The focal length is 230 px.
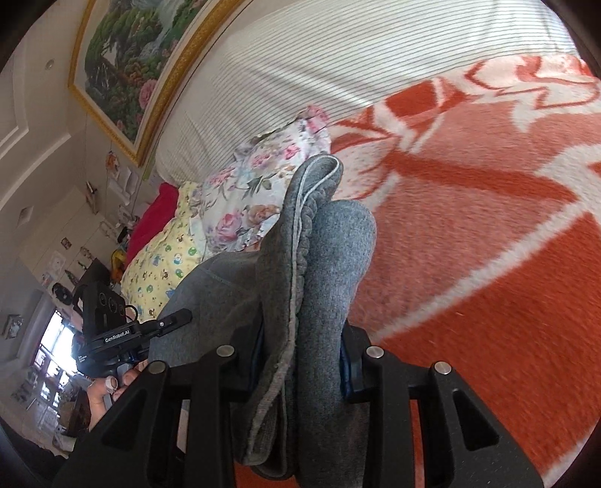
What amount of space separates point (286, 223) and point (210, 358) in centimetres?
7.0

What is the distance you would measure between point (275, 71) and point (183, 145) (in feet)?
1.313

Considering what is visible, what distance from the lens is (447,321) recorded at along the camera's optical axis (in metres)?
0.151

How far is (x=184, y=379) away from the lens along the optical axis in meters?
0.069

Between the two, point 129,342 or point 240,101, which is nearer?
point 129,342

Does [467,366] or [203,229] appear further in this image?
[203,229]

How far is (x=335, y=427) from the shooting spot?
7.2cm

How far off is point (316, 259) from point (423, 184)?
23.4 centimetres

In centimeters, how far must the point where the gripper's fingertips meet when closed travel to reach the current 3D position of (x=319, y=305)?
3.7

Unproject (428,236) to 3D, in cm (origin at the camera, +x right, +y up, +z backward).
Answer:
(13.5, 1.3, -21.5)

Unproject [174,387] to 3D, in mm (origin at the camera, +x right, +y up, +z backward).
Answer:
(-45, -51, -65)

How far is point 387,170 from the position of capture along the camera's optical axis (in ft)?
1.106

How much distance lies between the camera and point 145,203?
1.422 metres

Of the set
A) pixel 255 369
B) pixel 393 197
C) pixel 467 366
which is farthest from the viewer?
pixel 393 197

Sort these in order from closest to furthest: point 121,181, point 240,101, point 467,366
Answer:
point 467,366 → point 240,101 → point 121,181

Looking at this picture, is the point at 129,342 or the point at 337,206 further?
the point at 129,342

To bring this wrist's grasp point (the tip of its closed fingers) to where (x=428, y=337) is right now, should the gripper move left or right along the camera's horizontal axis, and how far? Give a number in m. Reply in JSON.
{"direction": "right", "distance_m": 0.102}

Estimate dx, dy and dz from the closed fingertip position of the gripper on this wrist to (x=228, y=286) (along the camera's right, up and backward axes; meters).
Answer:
(-0.063, 0.003, -0.069)

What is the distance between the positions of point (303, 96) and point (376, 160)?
9.12 inches

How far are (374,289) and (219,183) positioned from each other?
0.520 meters

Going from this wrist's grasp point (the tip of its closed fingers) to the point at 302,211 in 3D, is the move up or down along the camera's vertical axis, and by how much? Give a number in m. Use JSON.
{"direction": "up", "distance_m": 0.056}

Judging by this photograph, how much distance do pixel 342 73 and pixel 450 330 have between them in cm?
48.4

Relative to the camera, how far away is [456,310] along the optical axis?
15.2 centimetres

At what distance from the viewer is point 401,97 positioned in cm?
36.3

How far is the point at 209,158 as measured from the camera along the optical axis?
0.643m

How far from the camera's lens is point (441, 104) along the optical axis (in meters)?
0.330

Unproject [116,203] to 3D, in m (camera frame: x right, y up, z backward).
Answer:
(-1.686, 0.416, -1.619)
